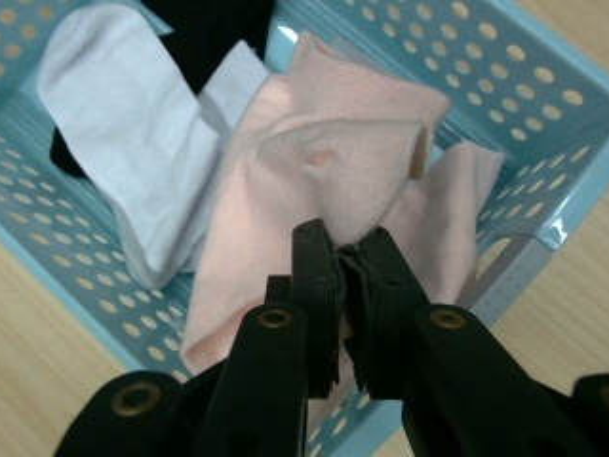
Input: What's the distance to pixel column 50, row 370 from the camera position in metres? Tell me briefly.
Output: Around 0.253 m.
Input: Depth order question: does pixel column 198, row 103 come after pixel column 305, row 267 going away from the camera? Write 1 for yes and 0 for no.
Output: 1
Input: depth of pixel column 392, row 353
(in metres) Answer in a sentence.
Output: It's roughly 0.079 m from the lens.
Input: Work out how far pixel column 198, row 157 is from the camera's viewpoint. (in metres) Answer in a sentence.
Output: The depth is 0.214 m.
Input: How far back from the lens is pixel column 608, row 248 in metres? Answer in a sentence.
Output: It's about 0.234 m away.
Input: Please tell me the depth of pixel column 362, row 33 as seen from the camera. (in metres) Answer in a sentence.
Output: The camera is 0.243 m from pixel column 362, row 33.
